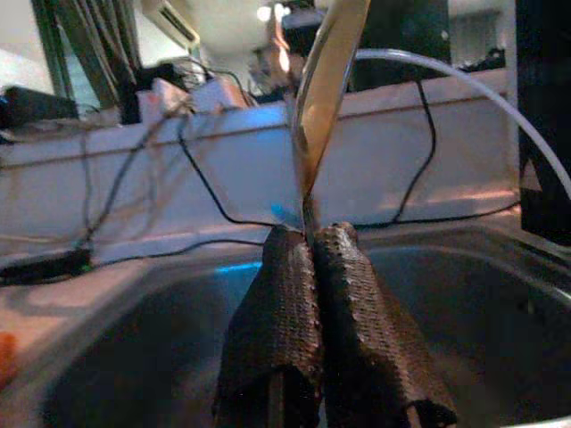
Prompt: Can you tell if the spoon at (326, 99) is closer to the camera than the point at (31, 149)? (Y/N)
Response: Y

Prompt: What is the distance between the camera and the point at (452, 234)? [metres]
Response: The point at (452, 234) sits about 0.518m away.

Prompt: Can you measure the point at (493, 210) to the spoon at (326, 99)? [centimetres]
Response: It's about 57.6cm.

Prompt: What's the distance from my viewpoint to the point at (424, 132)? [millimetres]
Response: It's 558mm away.

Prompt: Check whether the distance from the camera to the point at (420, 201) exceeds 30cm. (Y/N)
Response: Y

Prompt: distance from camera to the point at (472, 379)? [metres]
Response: Approximately 0.440m.

